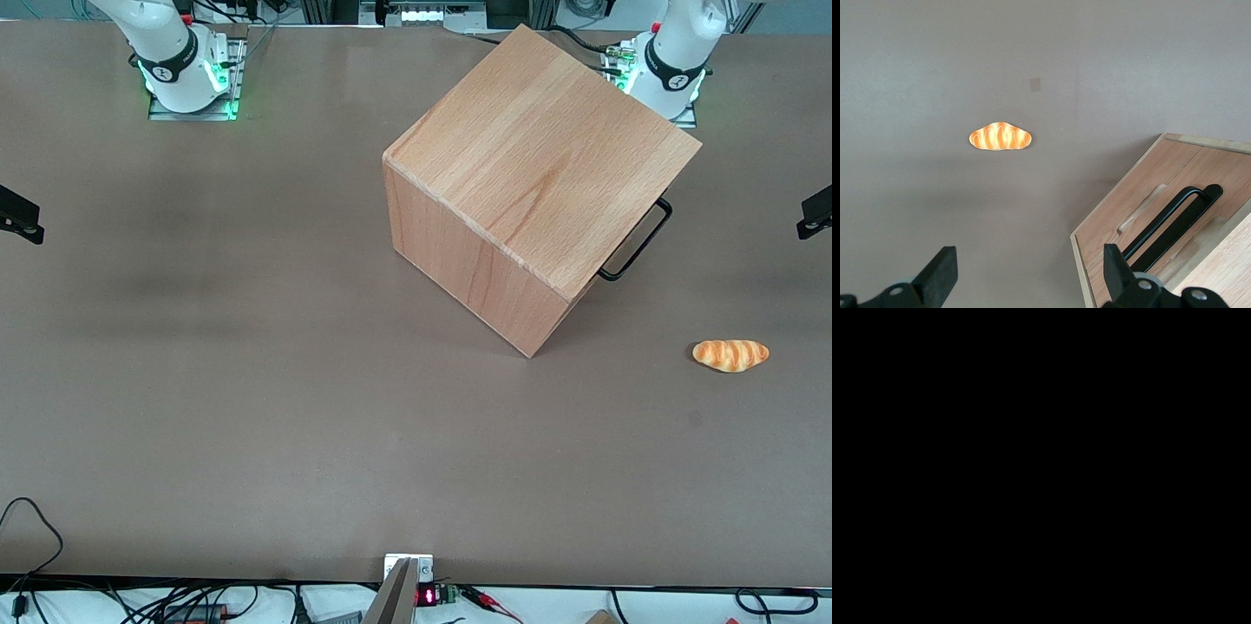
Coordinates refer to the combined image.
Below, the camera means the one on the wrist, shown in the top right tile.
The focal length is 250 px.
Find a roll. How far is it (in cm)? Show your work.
Location: (1001, 136)
Edge pixels: (969, 136), (1031, 136)
Size in the image = 1031 - 969 = 62 px
Physical size ≈ 14.1 cm
Depth = focal length · physical size / size in the image = 250 · 14.1 / 62 = 56.9 cm
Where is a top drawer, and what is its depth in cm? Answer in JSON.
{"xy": [1131, 211], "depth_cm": 46.3}
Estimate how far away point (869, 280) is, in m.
0.640
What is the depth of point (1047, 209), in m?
0.610
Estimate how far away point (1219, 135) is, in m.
0.583
